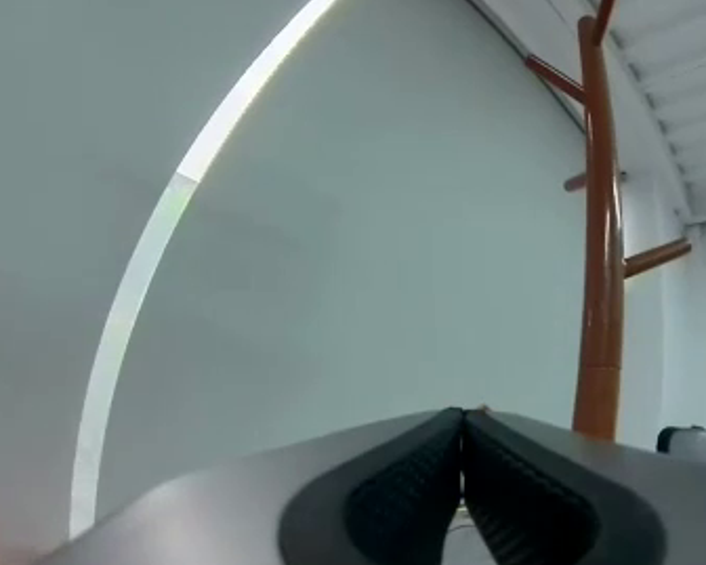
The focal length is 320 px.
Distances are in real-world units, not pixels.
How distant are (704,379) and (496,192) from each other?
2.23m

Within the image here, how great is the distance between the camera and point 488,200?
831 mm

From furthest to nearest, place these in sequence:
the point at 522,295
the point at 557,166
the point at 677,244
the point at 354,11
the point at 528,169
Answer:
the point at 557,166 → the point at 528,169 → the point at 522,295 → the point at 354,11 → the point at 677,244

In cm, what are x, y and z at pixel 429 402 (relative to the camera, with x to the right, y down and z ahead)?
(15.8, 26.8, 67.1)

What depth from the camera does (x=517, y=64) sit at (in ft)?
3.32

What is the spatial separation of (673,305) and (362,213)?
71.64 inches

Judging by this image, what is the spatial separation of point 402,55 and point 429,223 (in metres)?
0.48

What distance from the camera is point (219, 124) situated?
0.55 m

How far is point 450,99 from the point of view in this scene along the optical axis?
0.80 meters

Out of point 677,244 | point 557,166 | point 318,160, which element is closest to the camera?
point 677,244

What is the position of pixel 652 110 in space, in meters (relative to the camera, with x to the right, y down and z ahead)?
(1.696, -1.041, 1.154)

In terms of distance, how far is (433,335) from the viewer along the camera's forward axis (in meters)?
0.70

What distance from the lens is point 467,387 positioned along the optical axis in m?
0.72

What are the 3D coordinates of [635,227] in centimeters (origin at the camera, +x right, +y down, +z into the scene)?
(153.5, -29.3, 127.5)

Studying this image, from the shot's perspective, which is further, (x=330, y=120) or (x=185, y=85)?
(x=330, y=120)

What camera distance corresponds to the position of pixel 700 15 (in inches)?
22.65

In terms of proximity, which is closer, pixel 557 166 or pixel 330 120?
pixel 330 120

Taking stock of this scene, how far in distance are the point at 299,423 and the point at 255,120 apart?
1.801 feet

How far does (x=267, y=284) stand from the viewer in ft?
1.84

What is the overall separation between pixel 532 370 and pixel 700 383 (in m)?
1.91

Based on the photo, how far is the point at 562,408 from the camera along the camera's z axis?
0.90m

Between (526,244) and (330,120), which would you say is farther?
(526,244)

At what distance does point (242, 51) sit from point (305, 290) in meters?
0.50
